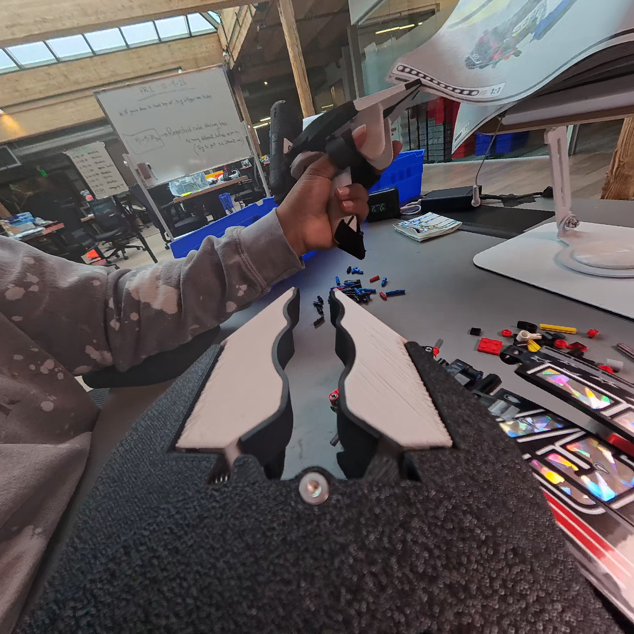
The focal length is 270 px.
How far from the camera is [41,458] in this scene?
21.4cm

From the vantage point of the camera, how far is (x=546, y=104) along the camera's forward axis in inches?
9.24

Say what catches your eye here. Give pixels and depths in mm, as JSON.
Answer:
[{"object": "grey table", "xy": [445, 308], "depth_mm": 297}, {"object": "shiny sticker sheet", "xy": [576, 395], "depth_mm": 106}, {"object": "white stand", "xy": [562, 192], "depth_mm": 313}, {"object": "folded leaflet", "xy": [426, 225], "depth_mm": 493}, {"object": "blue bin", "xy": [401, 171], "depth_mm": 650}]

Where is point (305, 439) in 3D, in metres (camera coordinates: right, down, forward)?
(-0.009, 0.097, 0.211)

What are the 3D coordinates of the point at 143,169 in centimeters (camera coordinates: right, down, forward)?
(-133.2, -112.7, 203.7)

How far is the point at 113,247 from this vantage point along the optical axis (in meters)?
4.803

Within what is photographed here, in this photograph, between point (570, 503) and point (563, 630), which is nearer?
point (563, 630)

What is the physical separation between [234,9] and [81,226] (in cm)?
494.9

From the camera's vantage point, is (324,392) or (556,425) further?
(324,392)

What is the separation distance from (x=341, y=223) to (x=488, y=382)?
0.743ft

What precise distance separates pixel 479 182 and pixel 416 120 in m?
2.639

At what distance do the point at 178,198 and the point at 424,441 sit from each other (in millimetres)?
3091

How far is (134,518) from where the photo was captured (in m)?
0.051

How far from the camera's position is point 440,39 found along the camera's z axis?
0.946 ft

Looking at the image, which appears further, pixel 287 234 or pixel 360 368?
pixel 287 234

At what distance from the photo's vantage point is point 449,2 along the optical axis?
148.39 inches

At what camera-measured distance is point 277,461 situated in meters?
0.200

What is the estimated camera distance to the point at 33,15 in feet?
11.165
